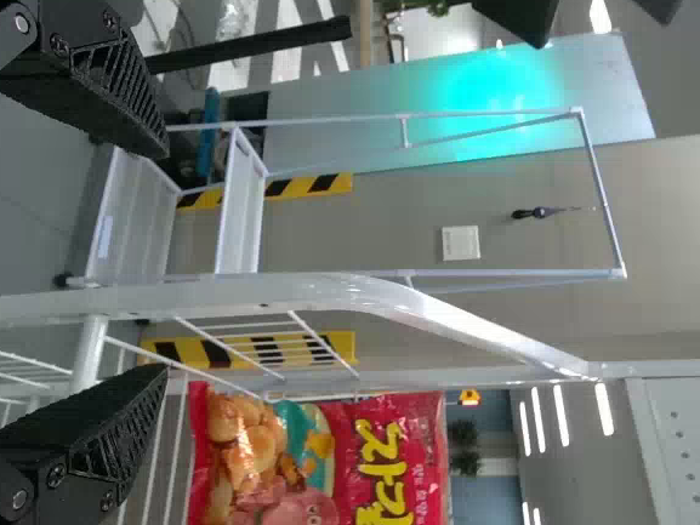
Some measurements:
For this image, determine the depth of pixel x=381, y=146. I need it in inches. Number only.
72.2
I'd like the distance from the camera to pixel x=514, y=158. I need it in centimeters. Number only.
169.2
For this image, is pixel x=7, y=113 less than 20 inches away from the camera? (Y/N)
N
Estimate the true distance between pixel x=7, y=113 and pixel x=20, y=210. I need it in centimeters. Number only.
26.1
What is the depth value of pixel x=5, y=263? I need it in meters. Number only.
1.226
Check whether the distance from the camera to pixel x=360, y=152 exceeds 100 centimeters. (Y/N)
Y
